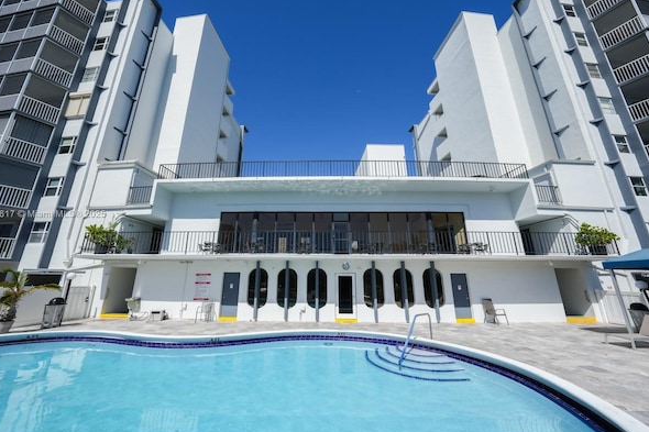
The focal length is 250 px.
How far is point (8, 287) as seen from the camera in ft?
29.7

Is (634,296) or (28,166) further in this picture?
(28,166)

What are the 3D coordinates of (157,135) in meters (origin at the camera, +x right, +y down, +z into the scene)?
(-11.16, -5.35, 16.39)

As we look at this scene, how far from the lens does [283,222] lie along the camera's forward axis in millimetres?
13483

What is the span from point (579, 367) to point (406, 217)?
338 inches

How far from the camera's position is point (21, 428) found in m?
3.74

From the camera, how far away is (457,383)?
5.59 metres

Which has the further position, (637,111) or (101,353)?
(637,111)

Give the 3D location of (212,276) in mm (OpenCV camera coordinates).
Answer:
(-5570, 3018, 12314)

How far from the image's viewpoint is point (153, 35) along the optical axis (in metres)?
17.8

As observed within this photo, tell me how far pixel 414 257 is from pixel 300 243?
17.4ft

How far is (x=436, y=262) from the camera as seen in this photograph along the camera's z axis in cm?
1229

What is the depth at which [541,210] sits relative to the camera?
39.6 ft

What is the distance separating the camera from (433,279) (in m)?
11.9

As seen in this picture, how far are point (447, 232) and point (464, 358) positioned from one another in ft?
25.2

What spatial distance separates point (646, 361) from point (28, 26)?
33345 mm

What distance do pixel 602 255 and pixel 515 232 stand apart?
121 inches

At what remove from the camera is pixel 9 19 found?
17092 millimetres

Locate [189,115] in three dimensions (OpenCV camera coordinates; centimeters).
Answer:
(-932, -690, 1700)

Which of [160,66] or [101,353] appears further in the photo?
[160,66]

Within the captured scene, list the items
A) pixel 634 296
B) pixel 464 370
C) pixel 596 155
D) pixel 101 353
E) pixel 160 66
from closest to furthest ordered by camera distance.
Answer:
pixel 464 370
pixel 101 353
pixel 634 296
pixel 596 155
pixel 160 66

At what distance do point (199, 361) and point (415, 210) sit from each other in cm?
1120

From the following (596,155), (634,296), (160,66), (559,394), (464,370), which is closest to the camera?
(559,394)
